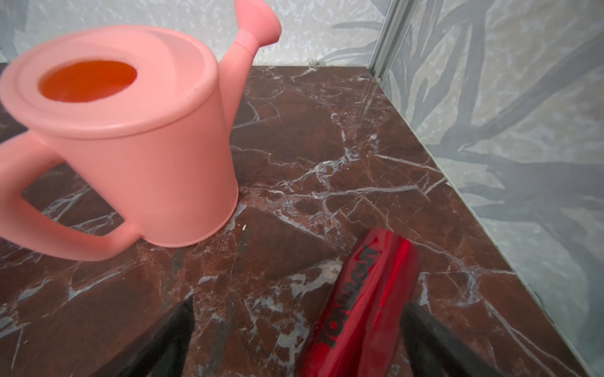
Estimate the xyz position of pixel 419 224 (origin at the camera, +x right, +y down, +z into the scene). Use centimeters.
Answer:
(12.9, 3.4, 22.0)

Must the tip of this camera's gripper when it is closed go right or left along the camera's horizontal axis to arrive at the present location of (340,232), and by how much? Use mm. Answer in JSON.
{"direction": "right", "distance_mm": 46}

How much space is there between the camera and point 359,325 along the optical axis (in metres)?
0.12

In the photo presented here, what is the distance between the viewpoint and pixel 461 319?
0.17 meters

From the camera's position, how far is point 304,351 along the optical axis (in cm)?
12.9

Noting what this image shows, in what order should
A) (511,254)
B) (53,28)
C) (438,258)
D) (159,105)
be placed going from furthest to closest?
(53,28), (511,254), (438,258), (159,105)

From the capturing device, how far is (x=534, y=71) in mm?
228

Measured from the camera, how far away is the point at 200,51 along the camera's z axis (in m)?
0.12

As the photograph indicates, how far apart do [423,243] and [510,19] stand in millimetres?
262

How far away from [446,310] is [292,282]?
0.426 ft

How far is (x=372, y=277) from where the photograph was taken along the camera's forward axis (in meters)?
0.14

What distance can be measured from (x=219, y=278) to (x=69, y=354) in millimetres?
97

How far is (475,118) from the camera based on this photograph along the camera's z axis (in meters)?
0.29

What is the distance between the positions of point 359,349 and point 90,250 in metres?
0.17

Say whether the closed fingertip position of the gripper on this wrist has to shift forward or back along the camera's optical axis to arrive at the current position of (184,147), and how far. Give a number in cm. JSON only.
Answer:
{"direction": "forward", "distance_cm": 1.8}

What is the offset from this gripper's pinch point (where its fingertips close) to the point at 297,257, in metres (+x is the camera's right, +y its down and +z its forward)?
(0.004, 0.005, 0.092)

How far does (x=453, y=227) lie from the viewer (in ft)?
0.73

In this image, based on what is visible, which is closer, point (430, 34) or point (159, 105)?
point (159, 105)

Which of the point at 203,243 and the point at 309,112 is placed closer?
the point at 203,243

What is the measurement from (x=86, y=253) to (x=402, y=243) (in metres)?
0.21

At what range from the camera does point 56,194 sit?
194 millimetres

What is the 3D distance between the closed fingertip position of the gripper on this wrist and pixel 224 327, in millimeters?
87

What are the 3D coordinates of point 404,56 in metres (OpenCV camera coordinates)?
(0.202, -0.230, 0.390)

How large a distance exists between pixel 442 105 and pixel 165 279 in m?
0.41

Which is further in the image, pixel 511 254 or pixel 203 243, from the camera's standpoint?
pixel 511 254

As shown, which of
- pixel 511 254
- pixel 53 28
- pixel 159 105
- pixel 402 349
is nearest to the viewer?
pixel 159 105

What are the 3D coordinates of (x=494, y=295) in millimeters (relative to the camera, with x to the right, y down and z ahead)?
(177, 87, 188)
